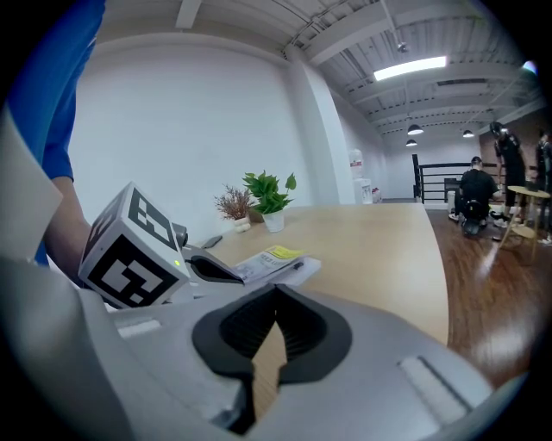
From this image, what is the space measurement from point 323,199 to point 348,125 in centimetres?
241.0

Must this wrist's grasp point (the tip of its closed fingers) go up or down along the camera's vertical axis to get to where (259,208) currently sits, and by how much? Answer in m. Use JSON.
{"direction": "up", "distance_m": 0.105}

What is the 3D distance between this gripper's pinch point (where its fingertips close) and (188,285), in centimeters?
9.6

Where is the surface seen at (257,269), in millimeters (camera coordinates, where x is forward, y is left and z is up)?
(314, 52, -125)

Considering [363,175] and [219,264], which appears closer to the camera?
[219,264]

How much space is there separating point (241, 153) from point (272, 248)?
845mm

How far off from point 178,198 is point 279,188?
820 millimetres

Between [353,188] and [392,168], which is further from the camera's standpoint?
[392,168]

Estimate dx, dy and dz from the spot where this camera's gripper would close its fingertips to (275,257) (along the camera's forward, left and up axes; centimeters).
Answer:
(24.8, 0.0, -5.1)

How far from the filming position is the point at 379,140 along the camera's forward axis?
4.07 metres

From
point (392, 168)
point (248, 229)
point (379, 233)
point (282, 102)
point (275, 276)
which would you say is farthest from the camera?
point (392, 168)

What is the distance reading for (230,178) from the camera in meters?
0.89

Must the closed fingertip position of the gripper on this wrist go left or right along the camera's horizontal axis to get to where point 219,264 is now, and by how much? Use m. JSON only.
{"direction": "left", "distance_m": 0.085}

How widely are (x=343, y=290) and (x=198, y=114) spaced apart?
1.23m

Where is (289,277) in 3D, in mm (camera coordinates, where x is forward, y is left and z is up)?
(261, -24, -123)

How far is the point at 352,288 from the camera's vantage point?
195mm

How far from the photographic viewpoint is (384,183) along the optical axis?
400.2cm

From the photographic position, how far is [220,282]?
0.15m

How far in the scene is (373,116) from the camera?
3.22 m

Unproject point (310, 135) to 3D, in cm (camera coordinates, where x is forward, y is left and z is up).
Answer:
(134.3, -37.4, 99.0)

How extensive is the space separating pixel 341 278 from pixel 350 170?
5.869 ft

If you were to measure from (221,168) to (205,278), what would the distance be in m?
0.89

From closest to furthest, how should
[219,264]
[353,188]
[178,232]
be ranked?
1. [178,232]
2. [219,264]
3. [353,188]

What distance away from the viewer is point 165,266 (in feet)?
0.23

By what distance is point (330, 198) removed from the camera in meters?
1.45

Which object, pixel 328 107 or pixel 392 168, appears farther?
pixel 392 168

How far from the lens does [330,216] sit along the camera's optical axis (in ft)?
2.11
